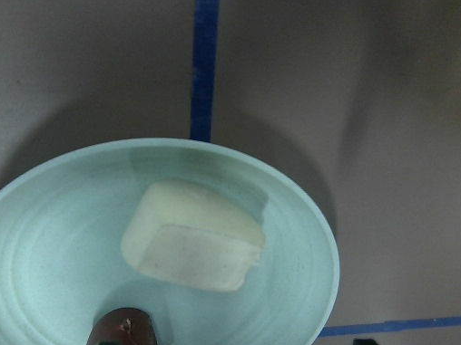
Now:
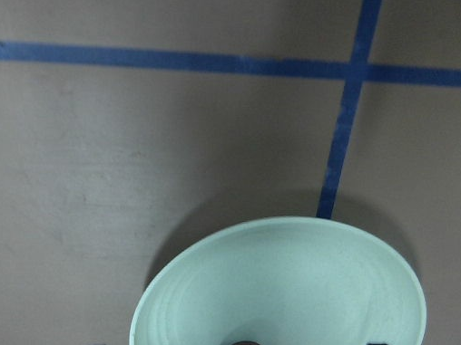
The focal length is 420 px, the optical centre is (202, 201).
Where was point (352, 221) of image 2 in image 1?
[240, 144]
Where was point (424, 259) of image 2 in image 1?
[338, 190]
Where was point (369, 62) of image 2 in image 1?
out of view
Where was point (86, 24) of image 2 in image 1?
out of view
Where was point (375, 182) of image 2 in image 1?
[263, 88]
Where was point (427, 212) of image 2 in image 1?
[337, 127]
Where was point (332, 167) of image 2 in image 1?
[201, 68]
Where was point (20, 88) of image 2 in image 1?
out of view
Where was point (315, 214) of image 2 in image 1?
[188, 135]
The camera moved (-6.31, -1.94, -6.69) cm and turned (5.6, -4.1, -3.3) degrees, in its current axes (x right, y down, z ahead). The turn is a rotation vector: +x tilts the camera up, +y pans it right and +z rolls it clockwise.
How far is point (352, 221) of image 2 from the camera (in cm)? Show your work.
Match in image 1: (240, 144)
Lens distortion: small
Without the rotation = (240, 144) rotated by (-5.6, 4.1, 3.3) degrees = (272, 188)
Disparity in x = 272 - 352 = -80 px
Pixels from centre = 272 - 202 = 70 px
Depth = (focal length × move right - pixels from centre × move ahead) / disparity = (420 × (-6.31) - 70 × (-6.69)) / (-80) = (-2650.2 - (-468.3)) / (-80) = -2181.9 / (-80) = 27.3 cm
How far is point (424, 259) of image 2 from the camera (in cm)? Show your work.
Match in image 1: (338, 190)
Lens distortion: small
Without the rotation = (338, 190) rotated by (-5.6, 4.1, 3.3) degrees = (372, 240)
Disparity in x = 372 - 424 = -52 px
Pixels from centre = 372 - 202 = 170 px
Depth = (focal length × move right - pixels from centre × move ahead) / disparity = (420 × (-6.31) - 170 × (-6.69)) / (-52) = (-2650.2 - (-1137.3)) / (-52) = -1512.9 / (-52) = 29.1 cm
